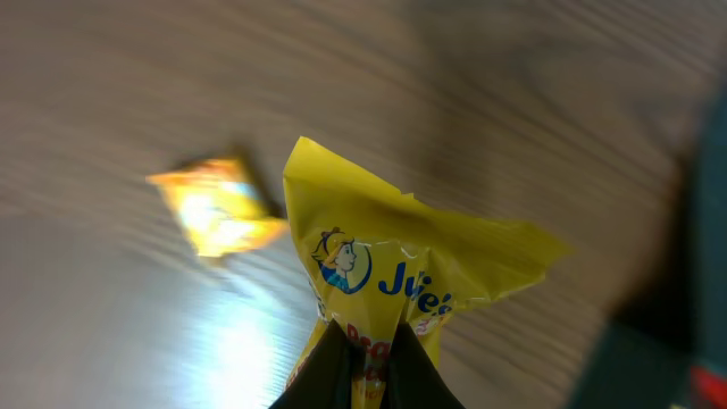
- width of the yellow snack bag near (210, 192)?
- 5.9 centimeters
